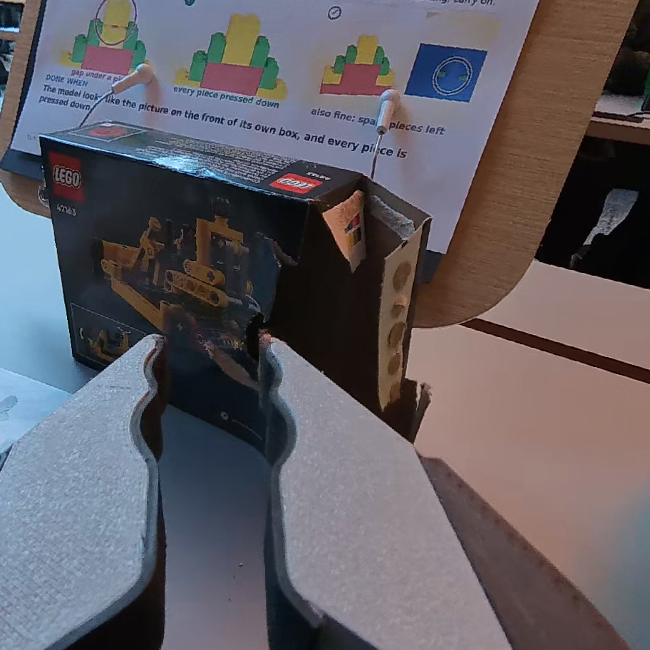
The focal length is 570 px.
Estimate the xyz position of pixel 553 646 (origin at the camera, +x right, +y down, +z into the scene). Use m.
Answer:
(0.026, 0.038, 0.068)

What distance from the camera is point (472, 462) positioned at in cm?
29.4

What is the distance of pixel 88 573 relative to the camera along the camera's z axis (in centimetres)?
6.6

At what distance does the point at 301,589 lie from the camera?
0.227 feet

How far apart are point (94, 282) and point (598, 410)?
0.943 feet

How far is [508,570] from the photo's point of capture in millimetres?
78

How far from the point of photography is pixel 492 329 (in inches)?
16.98

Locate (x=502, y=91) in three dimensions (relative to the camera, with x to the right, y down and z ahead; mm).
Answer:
(76, -103, 300)

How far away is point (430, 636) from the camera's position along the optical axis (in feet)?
0.217

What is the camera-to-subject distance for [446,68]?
1.005 feet

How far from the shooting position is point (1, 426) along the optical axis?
0.246 metres

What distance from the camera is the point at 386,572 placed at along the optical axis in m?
0.074

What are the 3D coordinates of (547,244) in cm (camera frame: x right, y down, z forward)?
(72.9, -25.2, 221.8)
